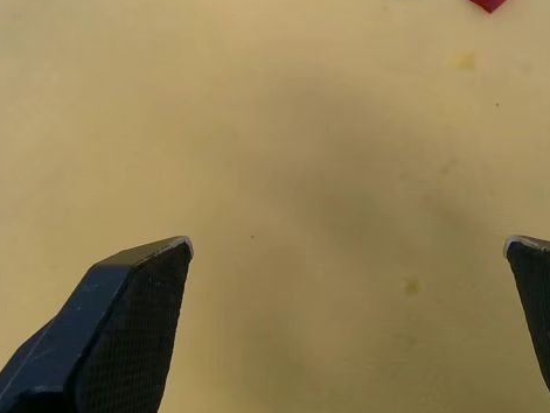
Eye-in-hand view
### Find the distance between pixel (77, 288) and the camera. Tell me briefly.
Roughly 7.0 cm.

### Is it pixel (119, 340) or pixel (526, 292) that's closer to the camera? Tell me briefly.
Should be pixel (119, 340).

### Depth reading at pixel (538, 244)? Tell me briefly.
About 8.9 cm from the camera.

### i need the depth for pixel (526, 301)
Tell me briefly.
About 9.3 cm.

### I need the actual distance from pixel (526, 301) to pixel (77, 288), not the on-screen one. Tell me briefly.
Looks like 8.6 cm.

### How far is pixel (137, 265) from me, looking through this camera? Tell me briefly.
Maybe 7.6 cm.

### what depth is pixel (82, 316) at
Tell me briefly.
Looks like 6.5 cm.

